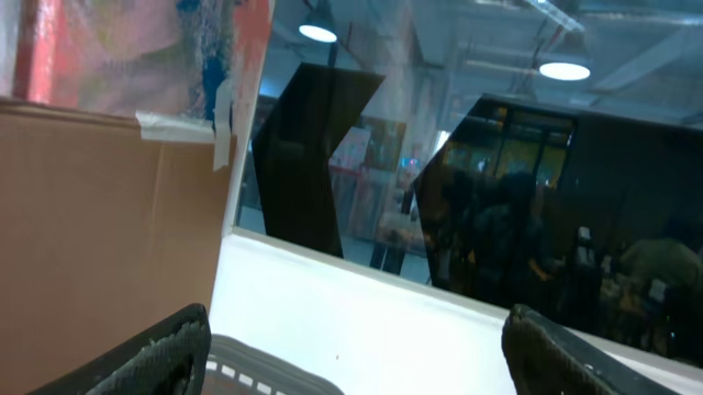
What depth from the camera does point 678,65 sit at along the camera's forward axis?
2.105 ft

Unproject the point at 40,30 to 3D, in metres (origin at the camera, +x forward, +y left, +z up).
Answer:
(0.427, 0.379, 0.203)

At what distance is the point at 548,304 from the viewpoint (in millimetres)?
727

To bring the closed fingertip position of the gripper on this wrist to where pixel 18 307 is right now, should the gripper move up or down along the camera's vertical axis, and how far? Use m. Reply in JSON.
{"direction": "down", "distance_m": 0.111}

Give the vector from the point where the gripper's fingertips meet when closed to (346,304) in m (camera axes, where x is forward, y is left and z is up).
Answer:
(0.713, 0.016, -0.207)

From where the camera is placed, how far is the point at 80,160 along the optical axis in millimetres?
500

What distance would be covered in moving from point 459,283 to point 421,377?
0.217m

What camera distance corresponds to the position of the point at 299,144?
850mm

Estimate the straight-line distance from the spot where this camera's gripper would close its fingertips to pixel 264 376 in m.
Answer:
0.543

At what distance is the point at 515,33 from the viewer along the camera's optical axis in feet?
2.303

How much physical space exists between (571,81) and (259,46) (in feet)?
2.208

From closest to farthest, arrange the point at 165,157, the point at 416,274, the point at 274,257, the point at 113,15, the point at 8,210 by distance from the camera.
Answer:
the point at 8,210
the point at 113,15
the point at 165,157
the point at 416,274
the point at 274,257

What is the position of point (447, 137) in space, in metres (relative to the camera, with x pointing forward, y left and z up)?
(0.755, -0.198, 0.128)

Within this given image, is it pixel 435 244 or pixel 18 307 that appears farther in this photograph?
pixel 435 244

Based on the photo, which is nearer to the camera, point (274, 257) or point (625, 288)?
point (625, 288)

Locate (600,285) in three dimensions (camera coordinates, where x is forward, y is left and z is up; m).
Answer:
(0.700, -0.488, -0.174)

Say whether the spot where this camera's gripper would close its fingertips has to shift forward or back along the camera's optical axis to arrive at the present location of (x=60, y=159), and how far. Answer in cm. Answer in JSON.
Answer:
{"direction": "forward", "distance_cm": 38.0}

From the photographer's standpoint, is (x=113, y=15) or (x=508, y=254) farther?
(x=508, y=254)

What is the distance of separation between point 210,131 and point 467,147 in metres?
0.537

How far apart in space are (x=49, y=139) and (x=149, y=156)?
15.8 centimetres

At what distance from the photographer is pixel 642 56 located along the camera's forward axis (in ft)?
2.145

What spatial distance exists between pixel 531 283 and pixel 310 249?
0.491 metres

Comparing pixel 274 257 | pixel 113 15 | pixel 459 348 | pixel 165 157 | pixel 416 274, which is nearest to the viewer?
pixel 113 15

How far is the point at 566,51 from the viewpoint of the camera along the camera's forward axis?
68.2 centimetres

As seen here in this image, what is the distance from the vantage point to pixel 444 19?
73.6 centimetres

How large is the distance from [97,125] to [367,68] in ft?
1.712

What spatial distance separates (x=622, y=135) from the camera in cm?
67.5
